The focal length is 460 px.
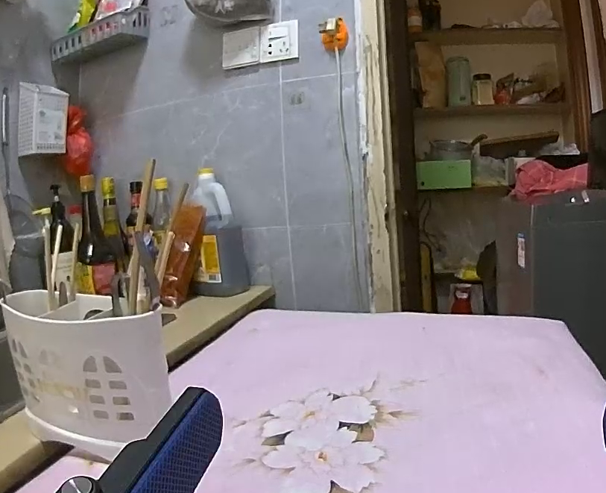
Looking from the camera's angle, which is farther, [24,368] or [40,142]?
[40,142]

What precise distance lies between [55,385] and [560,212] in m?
1.182

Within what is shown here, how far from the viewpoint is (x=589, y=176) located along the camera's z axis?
1.460m

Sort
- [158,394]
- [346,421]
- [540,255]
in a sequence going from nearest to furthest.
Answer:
1. [158,394]
2. [346,421]
3. [540,255]

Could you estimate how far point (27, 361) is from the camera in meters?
0.346

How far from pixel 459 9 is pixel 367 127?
1560 mm

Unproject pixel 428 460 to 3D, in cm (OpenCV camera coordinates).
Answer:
(8.7, 16.0, 30.5)

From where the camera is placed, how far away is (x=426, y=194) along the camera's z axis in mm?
2016

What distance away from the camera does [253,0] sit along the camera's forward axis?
83.9 centimetres

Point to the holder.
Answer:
(88, 359)

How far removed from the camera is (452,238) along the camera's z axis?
2.042 m

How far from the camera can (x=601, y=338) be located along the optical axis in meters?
1.088

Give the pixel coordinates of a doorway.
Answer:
(531, 119)

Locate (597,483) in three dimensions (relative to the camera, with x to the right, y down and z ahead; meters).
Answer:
(0.186, 0.159, 0.226)

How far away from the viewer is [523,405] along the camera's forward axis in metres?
0.353

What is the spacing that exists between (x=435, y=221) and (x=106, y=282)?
156.7 centimetres

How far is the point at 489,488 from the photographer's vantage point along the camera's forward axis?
256 millimetres

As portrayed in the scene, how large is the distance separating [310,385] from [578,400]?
26.8 centimetres

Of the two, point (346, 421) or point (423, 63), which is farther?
point (423, 63)
